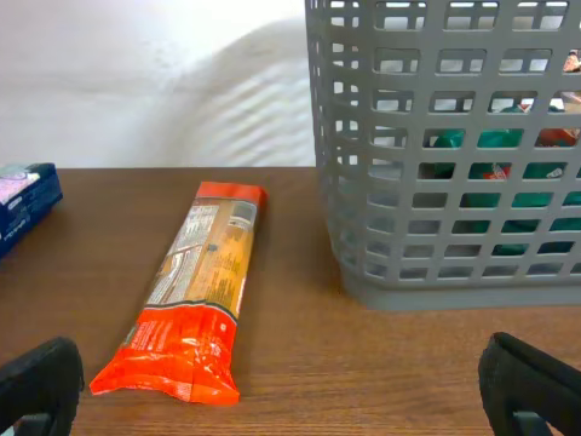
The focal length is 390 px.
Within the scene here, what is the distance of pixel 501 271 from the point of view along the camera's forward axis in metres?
0.315

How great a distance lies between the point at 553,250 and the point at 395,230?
13.8 centimetres

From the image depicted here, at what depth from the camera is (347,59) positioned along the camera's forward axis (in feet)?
0.762

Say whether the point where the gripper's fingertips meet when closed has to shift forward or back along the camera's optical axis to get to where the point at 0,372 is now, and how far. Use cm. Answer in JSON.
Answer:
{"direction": "back", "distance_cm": 2.2}

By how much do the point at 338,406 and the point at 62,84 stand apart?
22.24 inches

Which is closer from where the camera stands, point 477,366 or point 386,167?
point 386,167

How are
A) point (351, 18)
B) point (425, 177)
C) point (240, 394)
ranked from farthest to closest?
point (240, 394) > point (425, 177) > point (351, 18)

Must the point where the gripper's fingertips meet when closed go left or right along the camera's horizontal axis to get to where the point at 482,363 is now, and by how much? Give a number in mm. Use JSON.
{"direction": "right", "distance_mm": 48}

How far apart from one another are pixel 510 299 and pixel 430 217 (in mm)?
139

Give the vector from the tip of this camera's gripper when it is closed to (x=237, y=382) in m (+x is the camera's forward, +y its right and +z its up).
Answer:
(0.189, -0.037, -0.085)

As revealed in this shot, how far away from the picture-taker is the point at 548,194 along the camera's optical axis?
0.885ft

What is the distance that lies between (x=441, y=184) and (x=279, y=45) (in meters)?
0.375

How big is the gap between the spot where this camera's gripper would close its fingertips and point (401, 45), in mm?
177

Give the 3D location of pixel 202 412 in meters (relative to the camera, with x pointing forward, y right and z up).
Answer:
(0.264, -0.059, -0.131)

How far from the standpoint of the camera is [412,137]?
231mm

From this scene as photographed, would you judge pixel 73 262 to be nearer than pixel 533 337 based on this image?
No

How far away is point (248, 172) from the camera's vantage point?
60.9 centimetres

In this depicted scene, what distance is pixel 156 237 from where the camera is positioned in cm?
44.8

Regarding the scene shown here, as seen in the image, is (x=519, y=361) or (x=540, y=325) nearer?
(x=519, y=361)

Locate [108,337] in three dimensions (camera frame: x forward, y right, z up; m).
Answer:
(0.320, -0.149, -0.098)

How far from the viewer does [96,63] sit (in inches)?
21.54

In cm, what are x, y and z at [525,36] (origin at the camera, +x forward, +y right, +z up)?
(20.1, 12.2, 9.4)

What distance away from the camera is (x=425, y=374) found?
289 mm

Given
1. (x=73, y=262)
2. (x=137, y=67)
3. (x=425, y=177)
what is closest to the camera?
(x=425, y=177)

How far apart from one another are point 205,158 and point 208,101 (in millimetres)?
91

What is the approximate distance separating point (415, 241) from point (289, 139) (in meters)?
0.363

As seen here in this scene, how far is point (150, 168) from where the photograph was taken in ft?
2.042
